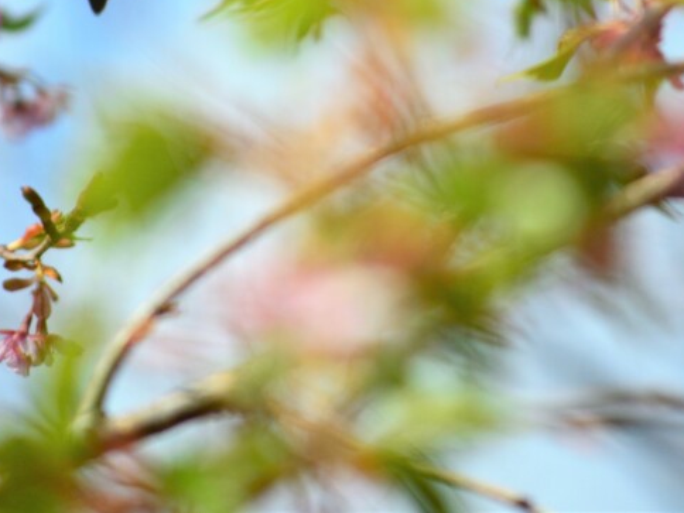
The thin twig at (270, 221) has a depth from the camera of 52.8 centimeters.
